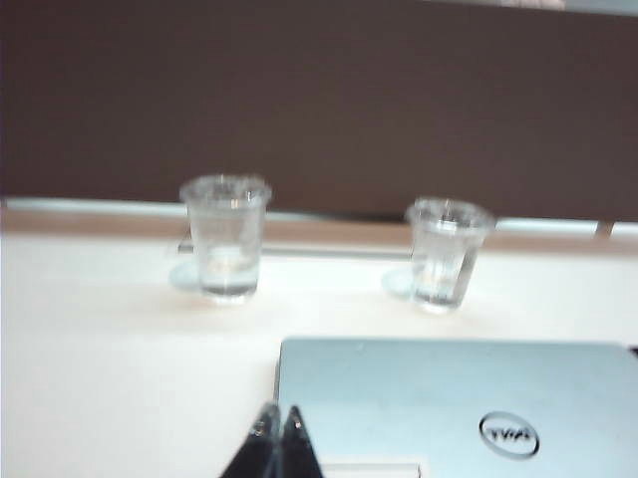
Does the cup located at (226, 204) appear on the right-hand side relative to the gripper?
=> No.
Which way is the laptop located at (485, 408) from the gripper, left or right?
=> Right.
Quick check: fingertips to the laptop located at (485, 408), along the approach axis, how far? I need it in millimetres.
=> 174 mm.
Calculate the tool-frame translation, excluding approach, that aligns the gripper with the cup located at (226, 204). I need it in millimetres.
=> Left 94 mm, down 107 mm.
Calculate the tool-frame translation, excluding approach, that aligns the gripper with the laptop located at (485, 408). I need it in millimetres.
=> Right 127 mm, down 197 mm.
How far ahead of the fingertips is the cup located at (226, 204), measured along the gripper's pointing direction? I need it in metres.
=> 0.34 m.
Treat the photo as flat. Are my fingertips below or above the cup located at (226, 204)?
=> Below.
